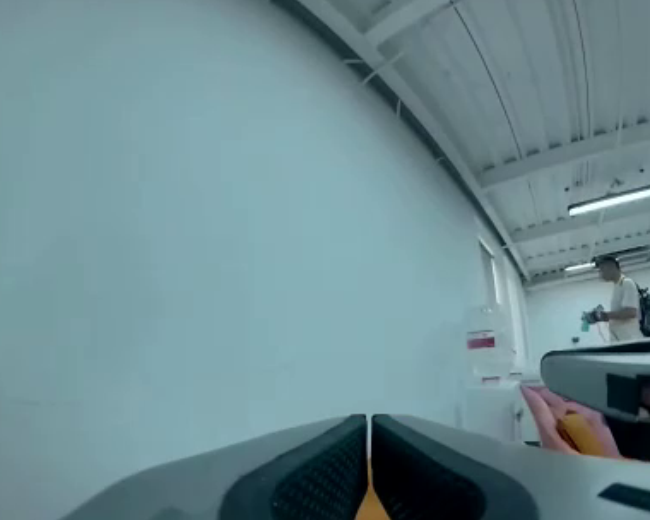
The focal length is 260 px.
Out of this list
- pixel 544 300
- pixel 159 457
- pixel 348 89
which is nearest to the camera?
pixel 159 457

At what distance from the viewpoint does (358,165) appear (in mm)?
1139

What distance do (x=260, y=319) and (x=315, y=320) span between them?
0.592 feet

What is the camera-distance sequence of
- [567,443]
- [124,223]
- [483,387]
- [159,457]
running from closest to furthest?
[159,457], [124,223], [567,443], [483,387]

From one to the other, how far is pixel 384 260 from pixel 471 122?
1541mm

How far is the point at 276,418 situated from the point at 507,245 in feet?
13.346

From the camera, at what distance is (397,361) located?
3.205ft

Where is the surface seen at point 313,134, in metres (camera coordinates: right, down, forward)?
(-0.051, -0.494, 0.982)

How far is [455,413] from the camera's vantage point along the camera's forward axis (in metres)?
1.242

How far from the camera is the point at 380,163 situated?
1.292 metres

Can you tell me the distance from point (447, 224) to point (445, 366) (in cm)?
104.0

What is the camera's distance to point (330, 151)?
102.5 cm

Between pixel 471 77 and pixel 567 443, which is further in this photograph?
pixel 471 77

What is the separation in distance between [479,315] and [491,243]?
2371mm

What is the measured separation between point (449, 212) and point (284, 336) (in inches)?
67.42

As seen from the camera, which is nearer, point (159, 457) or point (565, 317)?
point (159, 457)

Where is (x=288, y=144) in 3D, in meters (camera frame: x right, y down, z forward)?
(-0.131, -0.400, 0.872)

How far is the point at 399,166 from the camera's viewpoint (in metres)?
1.440

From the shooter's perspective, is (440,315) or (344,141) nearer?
(344,141)

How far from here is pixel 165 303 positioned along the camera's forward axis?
19.97 inches

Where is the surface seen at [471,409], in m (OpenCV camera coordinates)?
(0.771, 0.795, 1.099)

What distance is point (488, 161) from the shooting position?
209.3 centimetres

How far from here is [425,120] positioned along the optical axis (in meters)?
1.591
